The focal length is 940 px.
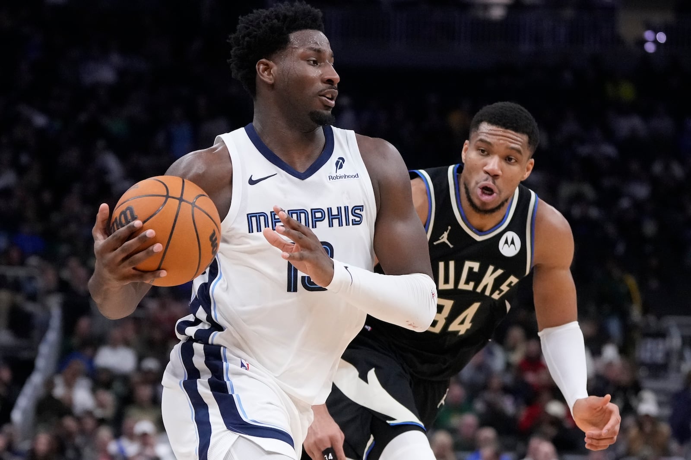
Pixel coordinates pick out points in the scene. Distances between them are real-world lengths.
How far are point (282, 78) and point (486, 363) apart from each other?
8254 millimetres

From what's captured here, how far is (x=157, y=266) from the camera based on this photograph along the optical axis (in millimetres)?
3342

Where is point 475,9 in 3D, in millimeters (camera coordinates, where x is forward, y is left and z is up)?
(20094, -2763, 4694)

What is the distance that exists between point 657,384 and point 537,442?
3.78 meters

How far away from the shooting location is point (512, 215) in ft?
16.1

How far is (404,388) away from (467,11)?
16.4m

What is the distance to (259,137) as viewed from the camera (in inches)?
153

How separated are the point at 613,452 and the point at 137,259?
27.8 ft

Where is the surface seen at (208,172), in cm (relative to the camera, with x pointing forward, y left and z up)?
(369, 54, 23)

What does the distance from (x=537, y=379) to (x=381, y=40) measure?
1039 centimetres

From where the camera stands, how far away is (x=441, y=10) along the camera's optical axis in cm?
1981

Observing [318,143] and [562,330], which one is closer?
[318,143]

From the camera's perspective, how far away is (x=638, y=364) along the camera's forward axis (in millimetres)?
12508

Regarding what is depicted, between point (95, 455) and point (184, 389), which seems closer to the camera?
point (184, 389)

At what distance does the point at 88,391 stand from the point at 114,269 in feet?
26.3

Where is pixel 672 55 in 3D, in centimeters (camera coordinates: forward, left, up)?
(1930, -668, 357)

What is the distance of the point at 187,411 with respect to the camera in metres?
3.61

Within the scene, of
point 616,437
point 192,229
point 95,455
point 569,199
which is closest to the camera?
point 192,229

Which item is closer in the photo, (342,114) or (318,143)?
(318,143)

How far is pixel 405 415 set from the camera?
448 cm

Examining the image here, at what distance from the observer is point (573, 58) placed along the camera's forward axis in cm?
1947

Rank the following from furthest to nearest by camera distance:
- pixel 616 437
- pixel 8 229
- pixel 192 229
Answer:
pixel 8 229 > pixel 616 437 > pixel 192 229

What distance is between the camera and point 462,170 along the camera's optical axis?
16.5ft
